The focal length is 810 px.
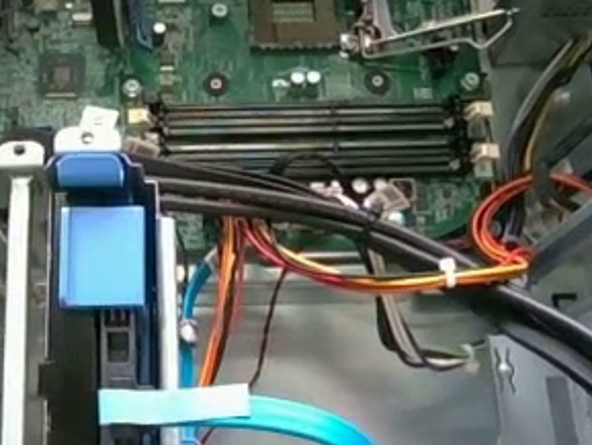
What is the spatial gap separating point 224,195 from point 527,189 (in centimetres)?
14.1

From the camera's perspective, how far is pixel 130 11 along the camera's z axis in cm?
35.6

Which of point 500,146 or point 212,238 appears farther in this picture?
point 500,146

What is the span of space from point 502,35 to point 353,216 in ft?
0.487

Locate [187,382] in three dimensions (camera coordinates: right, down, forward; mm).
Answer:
(-37, 55, 273)

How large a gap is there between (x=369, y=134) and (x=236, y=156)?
0.200 feet

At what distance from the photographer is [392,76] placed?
0.392 metres

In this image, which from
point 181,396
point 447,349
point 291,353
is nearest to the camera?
point 181,396

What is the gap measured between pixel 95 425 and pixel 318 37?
0.249 meters

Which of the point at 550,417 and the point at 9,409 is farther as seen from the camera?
the point at 550,417

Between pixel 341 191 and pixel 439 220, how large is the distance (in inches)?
1.86

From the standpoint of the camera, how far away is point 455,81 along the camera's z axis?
39.4cm

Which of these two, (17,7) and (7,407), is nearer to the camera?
(7,407)

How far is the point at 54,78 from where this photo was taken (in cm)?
36.7

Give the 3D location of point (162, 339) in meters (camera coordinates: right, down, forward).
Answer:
(-0.034, 0.030, 0.206)

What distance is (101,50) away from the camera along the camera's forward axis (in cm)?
37.5

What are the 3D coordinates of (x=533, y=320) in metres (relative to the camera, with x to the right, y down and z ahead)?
(0.074, 0.031, 0.268)

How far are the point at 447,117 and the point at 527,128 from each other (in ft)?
0.113

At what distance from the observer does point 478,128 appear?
14.39 inches

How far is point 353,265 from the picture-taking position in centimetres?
36.8

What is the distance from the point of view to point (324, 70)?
1.270 ft

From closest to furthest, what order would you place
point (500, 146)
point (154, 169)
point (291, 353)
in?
point (154, 169) < point (291, 353) < point (500, 146)

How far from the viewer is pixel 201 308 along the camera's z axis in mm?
336
